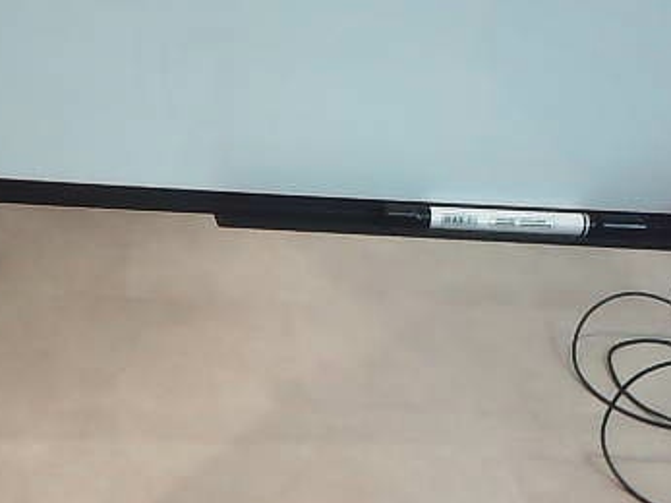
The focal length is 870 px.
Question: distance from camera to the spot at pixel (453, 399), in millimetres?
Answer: 1507 mm

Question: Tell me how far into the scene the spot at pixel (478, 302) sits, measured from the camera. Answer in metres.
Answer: 1.776 m

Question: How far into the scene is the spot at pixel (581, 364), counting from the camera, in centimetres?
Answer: 164.3 cm

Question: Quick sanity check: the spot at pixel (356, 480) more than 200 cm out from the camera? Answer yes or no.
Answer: No

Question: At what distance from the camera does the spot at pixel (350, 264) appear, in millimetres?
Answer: 1836 mm

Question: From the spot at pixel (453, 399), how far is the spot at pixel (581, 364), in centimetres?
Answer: 28.5 cm

